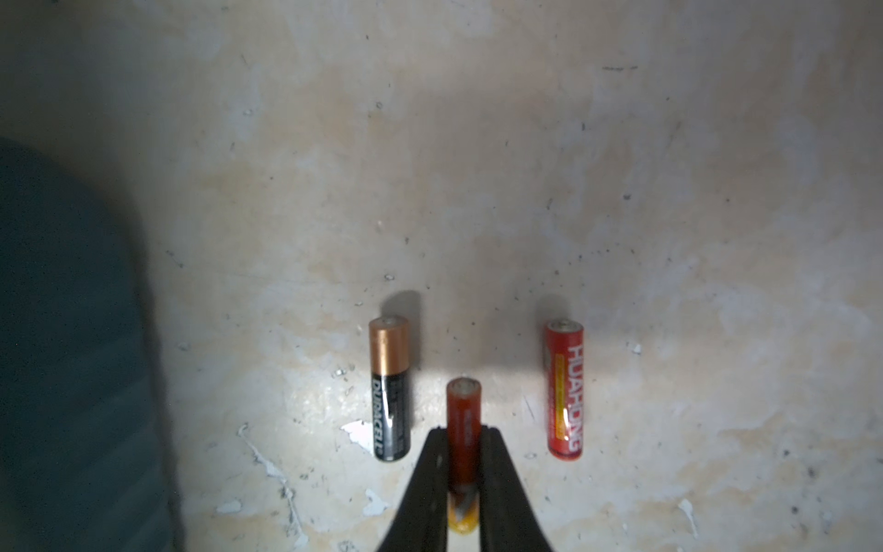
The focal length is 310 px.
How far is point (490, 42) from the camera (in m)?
0.104
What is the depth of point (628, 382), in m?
0.124
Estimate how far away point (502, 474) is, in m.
0.072
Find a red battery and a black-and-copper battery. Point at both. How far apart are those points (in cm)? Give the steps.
Red battery: pixel (562, 355), depth ≈ 10.9 cm
Black-and-copper battery: pixel (387, 328), depth ≈ 10.4 cm
Offset across the image ≈ 6.1 cm
Depth offset = 10.9 - 10.4 = 0.5 cm
Total distance = sqrt(offset across the image^2 + depth offset^2) = sqrt(6.1^2 + 0.5^2) = 6.1 cm
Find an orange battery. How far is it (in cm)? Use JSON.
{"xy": [464, 389], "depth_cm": 8.2}
